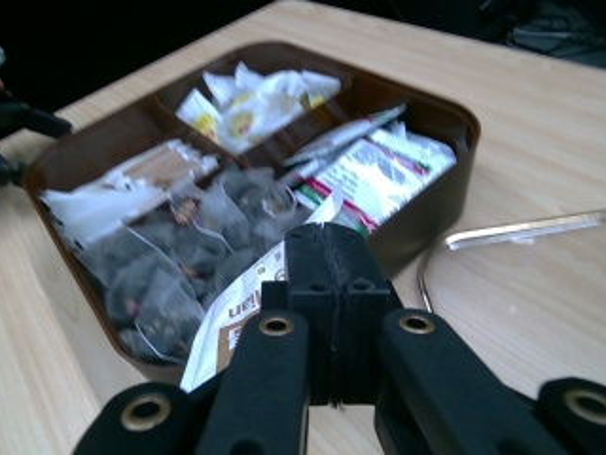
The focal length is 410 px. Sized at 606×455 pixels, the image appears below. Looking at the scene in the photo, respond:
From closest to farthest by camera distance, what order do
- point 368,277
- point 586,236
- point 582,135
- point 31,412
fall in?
point 368,277
point 31,412
point 586,236
point 582,135

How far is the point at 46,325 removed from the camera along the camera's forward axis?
28.0 centimetres

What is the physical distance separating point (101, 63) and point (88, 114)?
0.968 ft

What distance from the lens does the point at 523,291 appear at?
250 millimetres

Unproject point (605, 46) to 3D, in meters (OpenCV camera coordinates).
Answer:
(1.138, -0.683, 1.594)

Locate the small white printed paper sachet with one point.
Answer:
(237, 317)

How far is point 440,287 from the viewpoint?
0.850 ft

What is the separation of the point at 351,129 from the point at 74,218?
0.200m

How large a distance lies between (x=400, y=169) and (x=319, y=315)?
19.8 cm

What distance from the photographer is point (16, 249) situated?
1.106 feet

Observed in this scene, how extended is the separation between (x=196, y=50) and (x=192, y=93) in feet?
0.740

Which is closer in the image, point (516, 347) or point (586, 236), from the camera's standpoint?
point (516, 347)

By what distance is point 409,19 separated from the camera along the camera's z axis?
1620 millimetres

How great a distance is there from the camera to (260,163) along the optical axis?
1.009 feet

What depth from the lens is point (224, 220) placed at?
0.805 feet

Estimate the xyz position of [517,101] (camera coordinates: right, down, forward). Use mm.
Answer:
(192, -113, 374)

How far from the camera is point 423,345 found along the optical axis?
66 mm

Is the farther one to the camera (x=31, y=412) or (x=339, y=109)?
(x=339, y=109)
